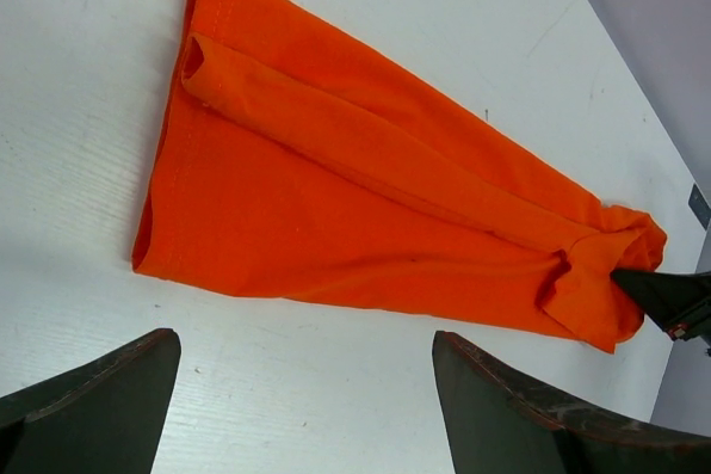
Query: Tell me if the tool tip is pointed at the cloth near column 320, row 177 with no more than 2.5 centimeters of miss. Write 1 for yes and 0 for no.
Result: 0
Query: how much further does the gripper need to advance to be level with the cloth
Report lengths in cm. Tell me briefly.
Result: Still 16.3 centimeters.
